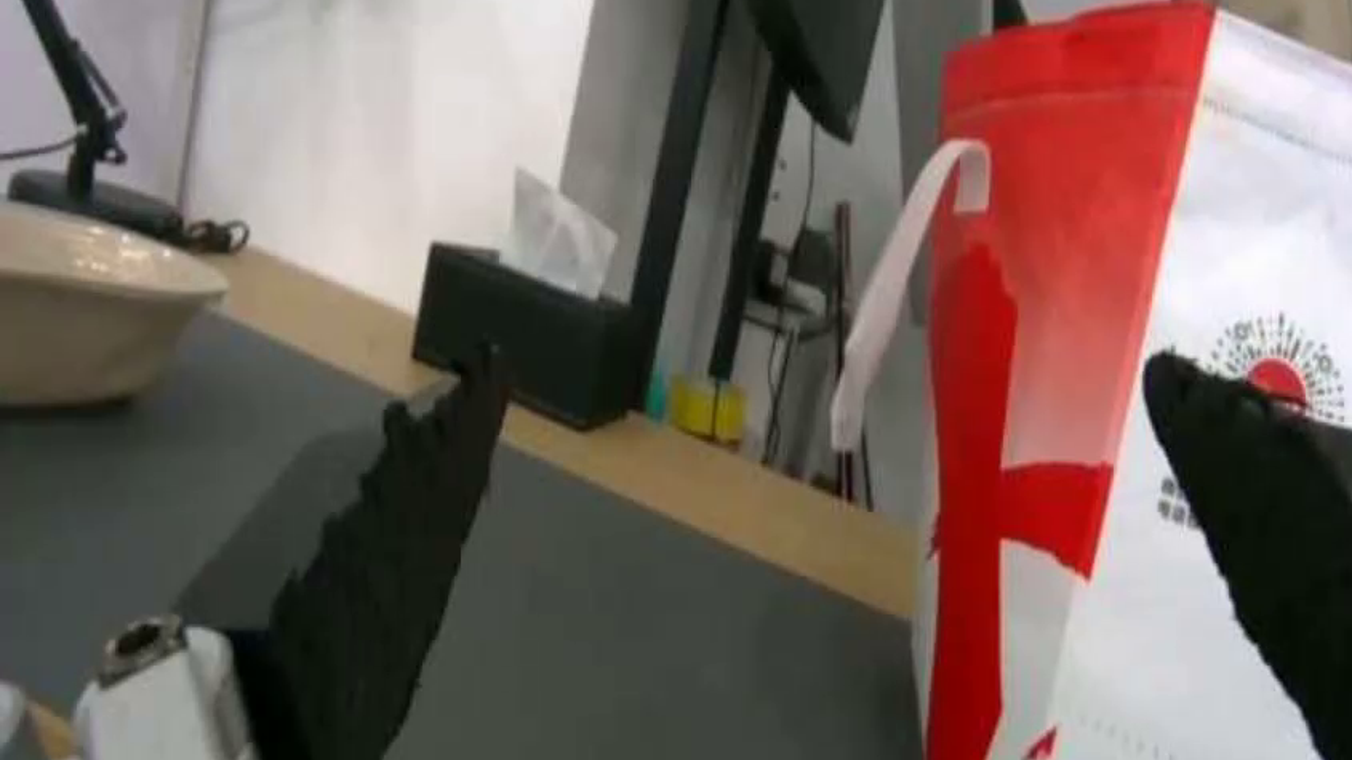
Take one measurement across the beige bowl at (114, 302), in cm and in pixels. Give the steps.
Actual span: about 10.2 cm
Opposite edges: (114, 228), (114, 399)
Span in pixels = 399 - 228 = 171 px
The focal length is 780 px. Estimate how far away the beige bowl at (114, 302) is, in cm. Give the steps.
Depth = focal length * actual span / span in pixels = 780 * 10.2 / 171 = 46.5 cm
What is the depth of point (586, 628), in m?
0.451
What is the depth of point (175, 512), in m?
0.416
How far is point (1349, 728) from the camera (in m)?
0.086
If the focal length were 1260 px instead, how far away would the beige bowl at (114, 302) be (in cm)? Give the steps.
Depth = focal length * actual span / span in pixels = 1260 * 10.2 / 171 = 75.2 cm
